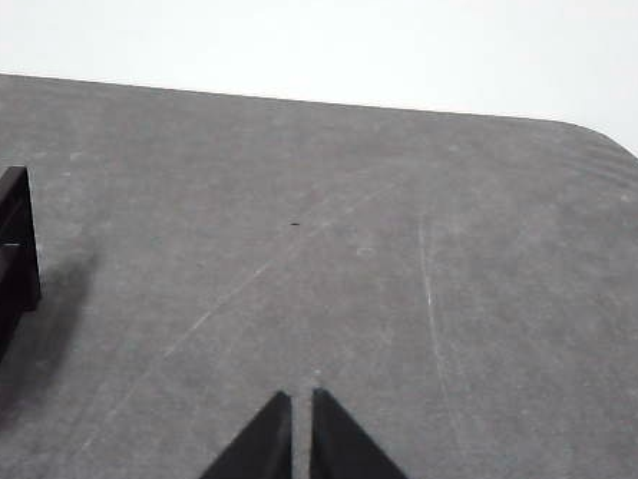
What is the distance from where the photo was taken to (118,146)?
1.789 feet

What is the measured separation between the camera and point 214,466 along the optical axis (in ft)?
0.30

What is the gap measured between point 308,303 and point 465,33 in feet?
1.48

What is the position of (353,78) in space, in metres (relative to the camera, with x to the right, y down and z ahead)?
(0.038, -0.178, 0.722)

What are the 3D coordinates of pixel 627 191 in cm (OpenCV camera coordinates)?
(28.3, -4.4, 60.8)

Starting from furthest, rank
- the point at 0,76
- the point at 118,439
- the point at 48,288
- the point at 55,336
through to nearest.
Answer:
the point at 0,76
the point at 48,288
the point at 55,336
the point at 118,439

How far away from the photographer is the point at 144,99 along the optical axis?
660 millimetres

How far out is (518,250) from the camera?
0.47m

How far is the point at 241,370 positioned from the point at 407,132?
417 millimetres

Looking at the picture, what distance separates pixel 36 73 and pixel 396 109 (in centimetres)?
39.2

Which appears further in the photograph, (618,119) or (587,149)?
(618,119)

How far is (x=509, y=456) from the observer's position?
0.967 feet

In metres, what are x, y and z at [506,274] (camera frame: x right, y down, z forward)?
(0.127, 0.024, 0.441)

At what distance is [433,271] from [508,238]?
0.09 metres

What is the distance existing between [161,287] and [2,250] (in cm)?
9.3

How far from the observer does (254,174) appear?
0.53 m

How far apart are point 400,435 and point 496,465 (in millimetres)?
44

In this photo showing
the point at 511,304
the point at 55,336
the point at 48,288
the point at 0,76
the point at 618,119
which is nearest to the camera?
the point at 55,336

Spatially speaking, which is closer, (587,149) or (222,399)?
(222,399)

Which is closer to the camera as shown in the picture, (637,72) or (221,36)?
(221,36)

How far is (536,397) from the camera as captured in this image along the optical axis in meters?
0.33

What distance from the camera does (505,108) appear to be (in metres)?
0.75

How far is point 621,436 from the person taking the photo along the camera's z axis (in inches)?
12.46
